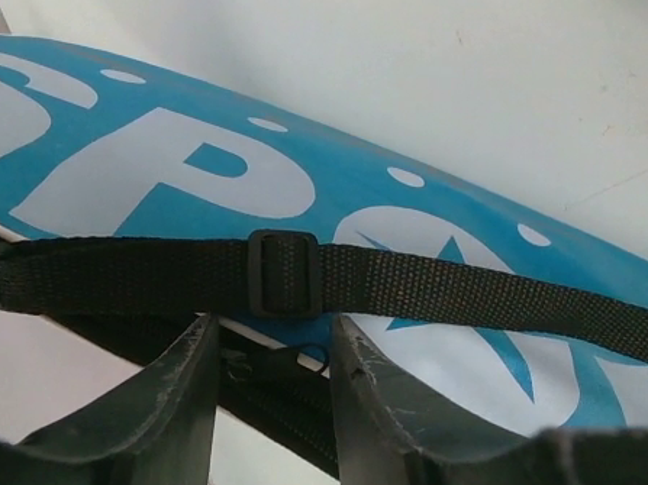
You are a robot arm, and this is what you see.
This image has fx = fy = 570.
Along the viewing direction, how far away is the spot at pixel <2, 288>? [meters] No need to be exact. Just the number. 0.13
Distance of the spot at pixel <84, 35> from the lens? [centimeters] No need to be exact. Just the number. 40
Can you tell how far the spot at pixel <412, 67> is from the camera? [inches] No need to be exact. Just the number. 13
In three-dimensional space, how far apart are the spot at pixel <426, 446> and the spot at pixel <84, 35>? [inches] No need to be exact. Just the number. 17
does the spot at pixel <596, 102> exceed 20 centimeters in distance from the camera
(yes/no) yes
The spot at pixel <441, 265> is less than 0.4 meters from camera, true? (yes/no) yes
